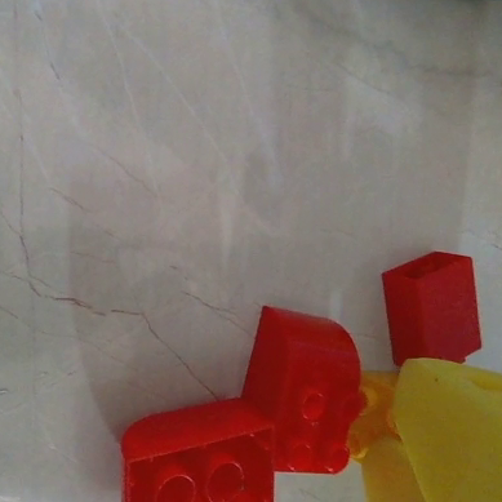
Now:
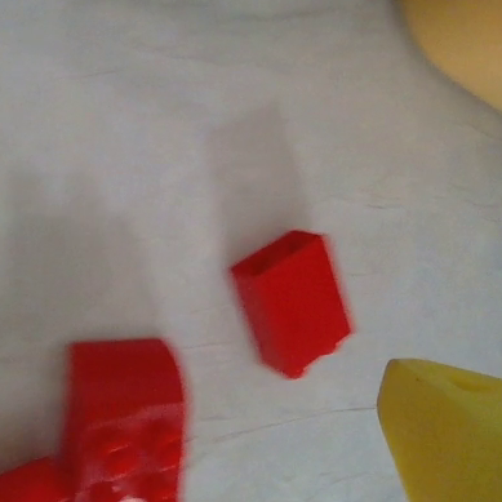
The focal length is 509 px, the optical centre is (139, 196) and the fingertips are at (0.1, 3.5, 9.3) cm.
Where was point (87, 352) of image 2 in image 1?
[280, 316]
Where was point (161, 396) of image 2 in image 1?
[343, 362]
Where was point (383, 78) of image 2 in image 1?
out of view
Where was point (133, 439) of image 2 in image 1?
[323, 391]
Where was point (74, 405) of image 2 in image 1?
[270, 354]
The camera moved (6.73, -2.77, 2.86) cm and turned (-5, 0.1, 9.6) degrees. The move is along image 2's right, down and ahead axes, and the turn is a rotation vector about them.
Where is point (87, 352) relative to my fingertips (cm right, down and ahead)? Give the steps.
In image 1: (280, 316)
Lens distortion: small
Without the rotation = (280, 316) rotated by (5, -0.1, -9.6) degrees = (291, 246)
Disparity in x = 291 - 87 = 204 px
Pixels from centre = 291 - 139 = 152 px
Depth = (focal length * move right - pixels from centre * move ahead) / disparity = (509 * 6.73 - 152 * 2.86) / 204 = (3425.57 - 434.72) / 204 = 2990.85 / 204 = 14.7 cm
Right of the camera = (x - centre x) * depth / focal length = (87 - 139) * 14.7 / 509 = -1.5 cm
Down from the camera = (y - centre y) * depth / focal length = (352 - 196) * 14.7 / 509 = 4.5 cm
Offset = (right, down, depth) - fingertips = (-1.5, 4.5, 14.7) - (0.1, 3.5, 9.3) = (-1.6, 1.0, 5.4) cm
Between the fingers? no
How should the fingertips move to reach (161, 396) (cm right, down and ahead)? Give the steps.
In image 1: (343, 362)
Lens distortion: small
Without the rotation = (343, 362) rotated by (5, -0.1, -9.6) degrees = (358, 279)
Disparity in x = 358 - 161 = 197 px
Pixels from centre = 358 - 139 = 219 px
Depth = (focal length * move right - pixels from centre * move ahead) / disparity = (509 * 6.73 - 219 * 2.86) / 197 = (3425.57 - 626.34) / 197 = 2799.23 / 197 = 14.2 cm
Right of the camera = (x - centre x) * depth / focal length = (161 - 139) * 14.2 / 509 = 0.6 cm
Down from the camera = (y - centre y) * depth / focal length = (396 - 196) * 14.2 / 509 = 5.6 cm
Offset = (right, down, depth) - fingertips = (0.6, 5.6, 14.2) - (0.1, 3.5, 9.3) = (0.5, 2.1, 4.9) cm
Between the fingers? no
